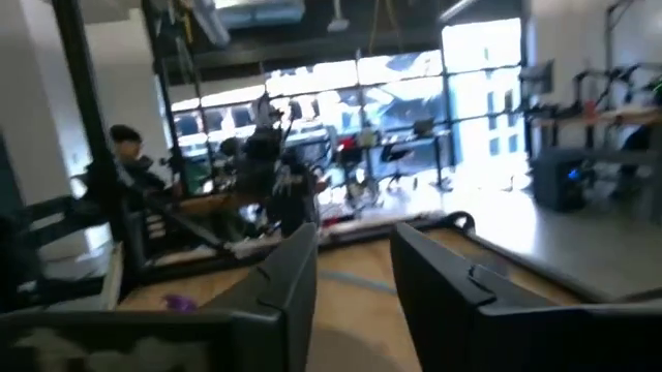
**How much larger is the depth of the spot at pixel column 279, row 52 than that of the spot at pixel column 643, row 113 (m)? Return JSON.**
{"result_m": 1.50}

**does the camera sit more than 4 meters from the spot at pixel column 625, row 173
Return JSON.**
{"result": false}

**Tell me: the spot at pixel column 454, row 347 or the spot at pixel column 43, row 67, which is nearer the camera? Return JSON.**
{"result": "spot at pixel column 454, row 347"}

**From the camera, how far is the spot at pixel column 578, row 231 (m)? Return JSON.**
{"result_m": 2.60}

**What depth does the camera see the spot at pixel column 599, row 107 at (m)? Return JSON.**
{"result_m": 3.24}

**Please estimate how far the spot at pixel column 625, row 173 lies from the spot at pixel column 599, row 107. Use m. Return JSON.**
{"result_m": 0.69}

